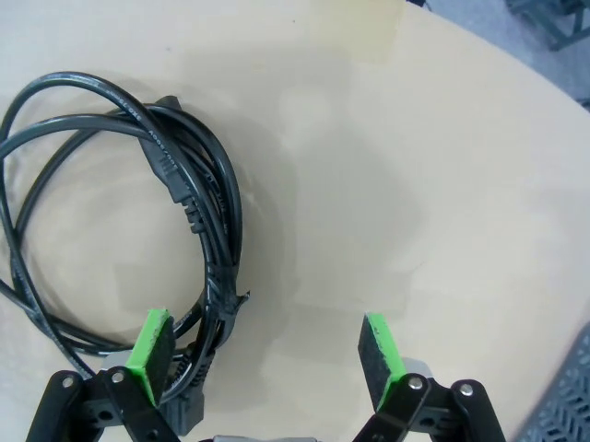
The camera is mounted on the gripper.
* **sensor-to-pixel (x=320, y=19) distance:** 0.135 m
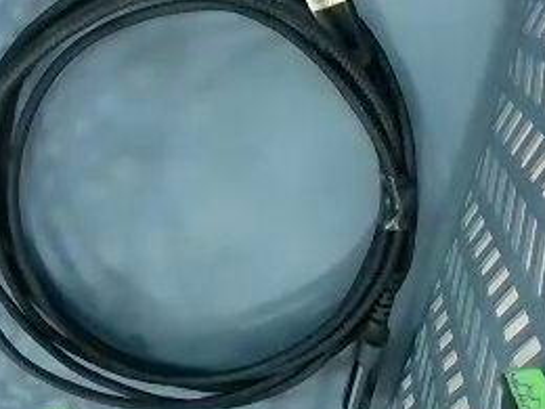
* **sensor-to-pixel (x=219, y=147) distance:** 0.269 m
